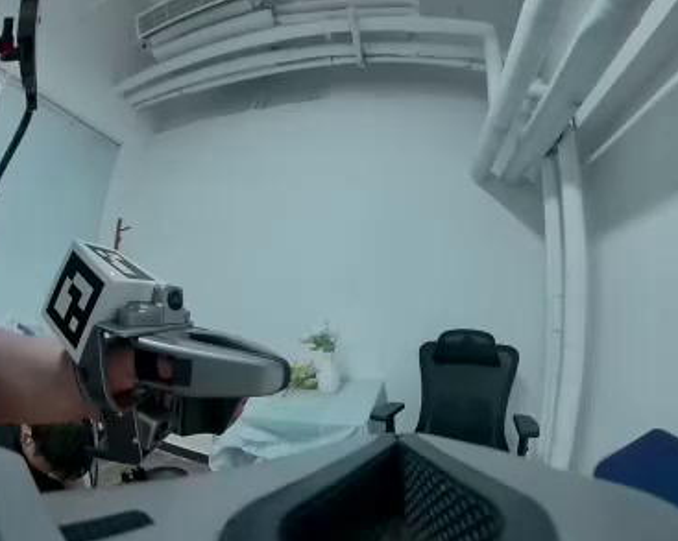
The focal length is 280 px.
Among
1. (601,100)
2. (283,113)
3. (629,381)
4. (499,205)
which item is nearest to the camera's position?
(629,381)

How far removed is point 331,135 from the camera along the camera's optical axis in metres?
1.907

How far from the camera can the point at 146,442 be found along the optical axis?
0.561 ft

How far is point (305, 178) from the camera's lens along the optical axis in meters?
1.890

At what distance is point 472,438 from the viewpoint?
1.099 meters

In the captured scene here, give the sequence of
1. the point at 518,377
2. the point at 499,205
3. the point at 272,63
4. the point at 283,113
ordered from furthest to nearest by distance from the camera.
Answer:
1. the point at 283,113
2. the point at 272,63
3. the point at 499,205
4. the point at 518,377

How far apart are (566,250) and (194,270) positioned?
7.458 ft

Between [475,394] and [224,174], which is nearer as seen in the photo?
[475,394]

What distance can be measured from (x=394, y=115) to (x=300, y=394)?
6.045ft

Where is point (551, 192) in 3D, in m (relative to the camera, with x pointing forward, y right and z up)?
(1.085, 0.994, 0.404)

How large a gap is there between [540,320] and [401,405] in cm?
95.3

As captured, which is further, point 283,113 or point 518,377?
point 283,113

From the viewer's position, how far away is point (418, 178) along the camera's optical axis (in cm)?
167.0

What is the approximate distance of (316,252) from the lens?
175.9 cm

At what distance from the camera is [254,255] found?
1.884 metres

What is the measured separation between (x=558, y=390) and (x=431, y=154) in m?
1.536

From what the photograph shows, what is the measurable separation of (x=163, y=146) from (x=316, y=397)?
2648mm

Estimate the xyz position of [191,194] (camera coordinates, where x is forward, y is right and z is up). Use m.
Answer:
(2.172, -1.190, 0.614)

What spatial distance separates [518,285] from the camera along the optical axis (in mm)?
1383

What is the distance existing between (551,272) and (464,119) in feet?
4.012

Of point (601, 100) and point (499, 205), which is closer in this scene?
point (601, 100)

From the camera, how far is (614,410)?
27.29 inches

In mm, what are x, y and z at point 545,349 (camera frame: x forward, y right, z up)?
(1013, 935, -351)
